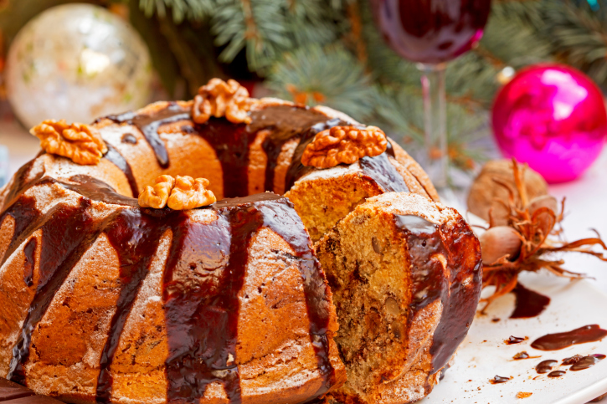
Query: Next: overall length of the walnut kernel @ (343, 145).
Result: Somewhere around 0.03 m.
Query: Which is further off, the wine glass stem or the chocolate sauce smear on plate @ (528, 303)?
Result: Probably the wine glass stem.
